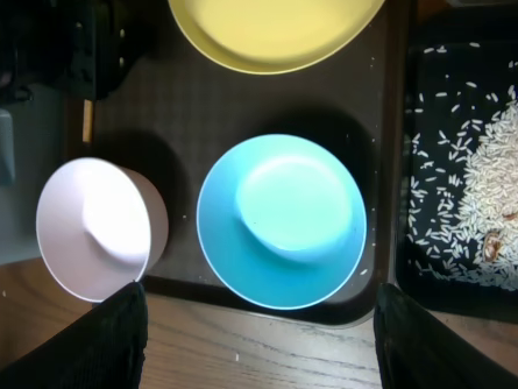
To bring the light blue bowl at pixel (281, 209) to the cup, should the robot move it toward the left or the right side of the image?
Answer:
left
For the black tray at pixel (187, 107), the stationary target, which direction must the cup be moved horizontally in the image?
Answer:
right
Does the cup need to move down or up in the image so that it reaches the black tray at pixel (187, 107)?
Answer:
up
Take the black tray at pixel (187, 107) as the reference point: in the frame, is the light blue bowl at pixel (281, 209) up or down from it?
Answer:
down
